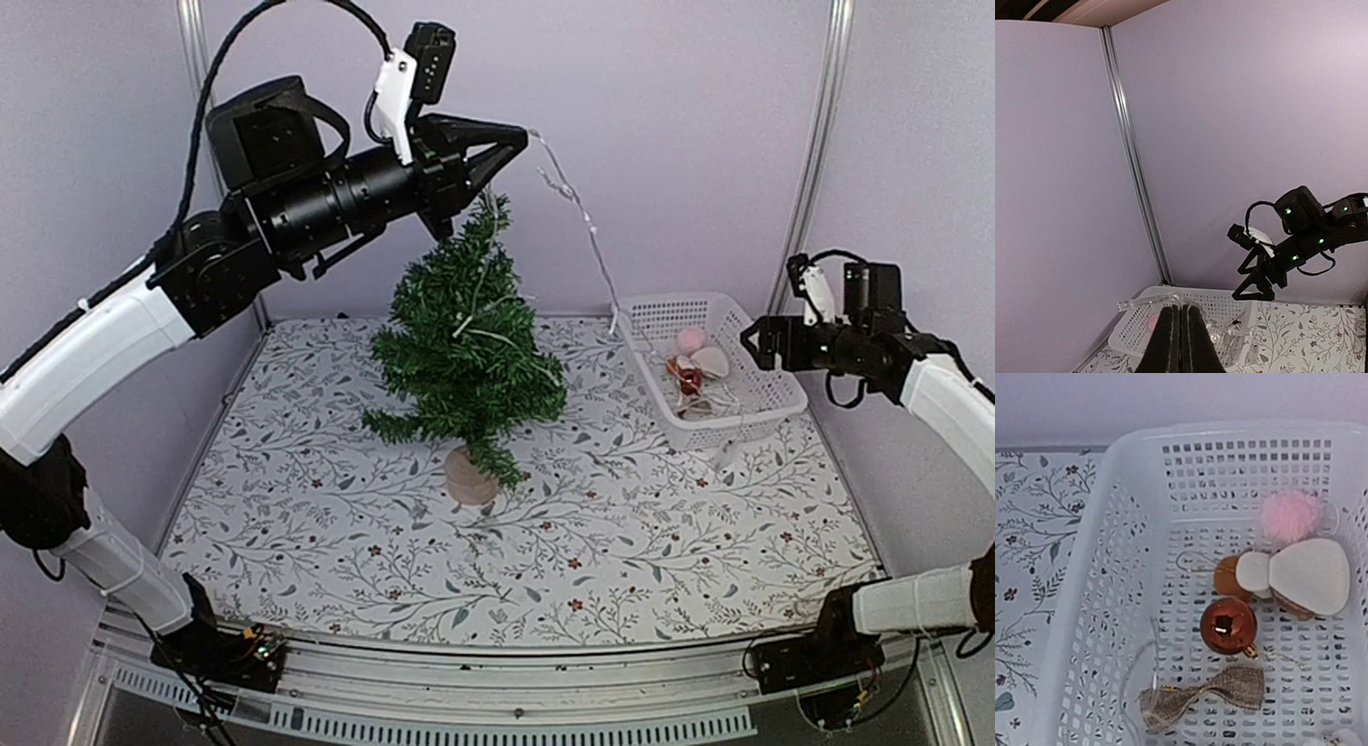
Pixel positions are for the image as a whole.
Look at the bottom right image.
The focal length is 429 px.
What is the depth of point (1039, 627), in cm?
40.8
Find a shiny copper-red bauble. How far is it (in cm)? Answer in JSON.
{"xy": [1229, 624], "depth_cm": 34.0}
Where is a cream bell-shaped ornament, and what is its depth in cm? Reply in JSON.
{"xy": [1308, 577], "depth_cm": 37.6}
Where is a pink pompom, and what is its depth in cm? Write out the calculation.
Position in the image: (1290, 516)
Endpoints: (1261, 527), (1320, 504)
Size in pixels = √((1320 − 1261)² + (527 − 504)²) = 63 px
Real size ≈ 6.2 cm
Distance = focal length × real size / size in pixels = 429 × 6.2 / 63 = 42.2 cm
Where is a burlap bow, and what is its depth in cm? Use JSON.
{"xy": [1237, 687], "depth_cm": 34.3}
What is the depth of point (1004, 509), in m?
0.52
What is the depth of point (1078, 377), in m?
0.49
